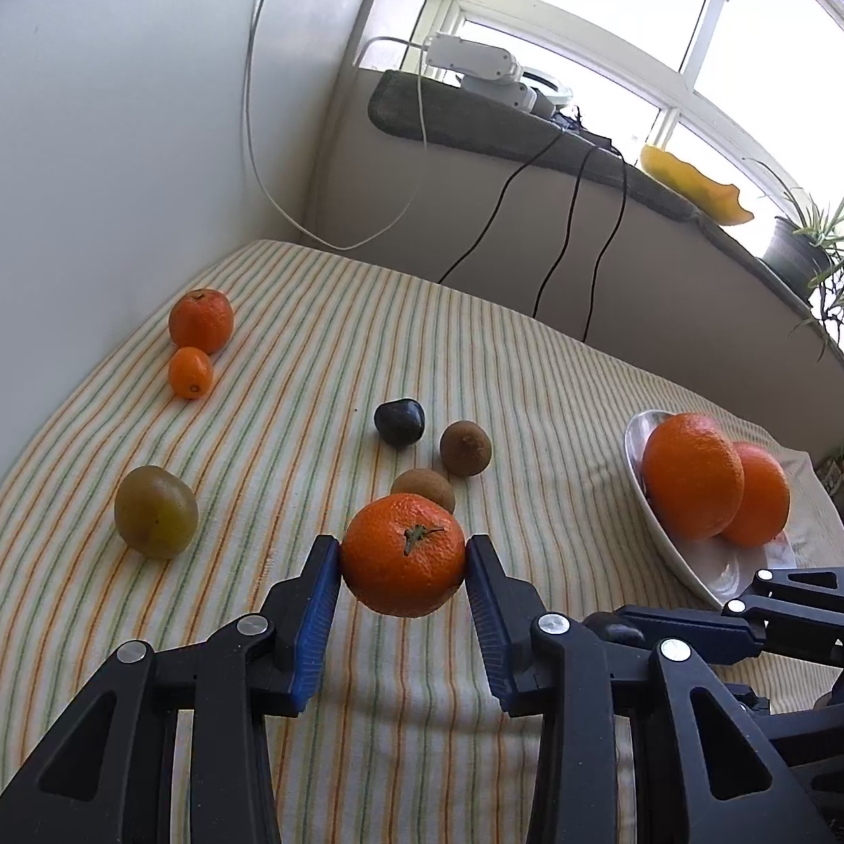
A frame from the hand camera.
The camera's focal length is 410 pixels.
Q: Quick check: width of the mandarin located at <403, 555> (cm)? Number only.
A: 3.4
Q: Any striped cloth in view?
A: Yes.
